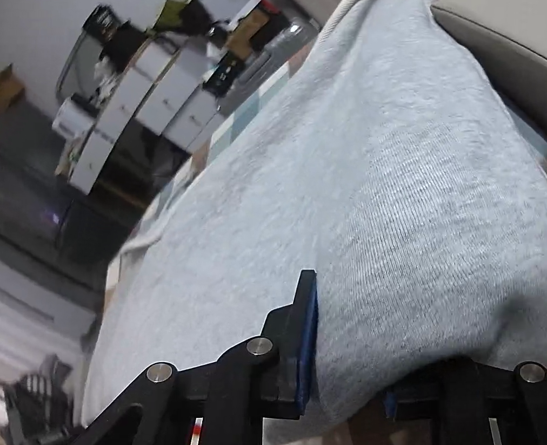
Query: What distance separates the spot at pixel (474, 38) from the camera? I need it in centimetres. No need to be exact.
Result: 13
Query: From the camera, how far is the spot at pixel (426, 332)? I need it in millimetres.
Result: 64
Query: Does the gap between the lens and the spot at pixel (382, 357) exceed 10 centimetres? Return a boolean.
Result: False
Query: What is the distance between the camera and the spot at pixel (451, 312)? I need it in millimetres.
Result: 63
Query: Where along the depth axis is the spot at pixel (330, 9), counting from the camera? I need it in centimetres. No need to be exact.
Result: 108
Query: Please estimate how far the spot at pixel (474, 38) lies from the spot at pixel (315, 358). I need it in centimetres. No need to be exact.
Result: 17
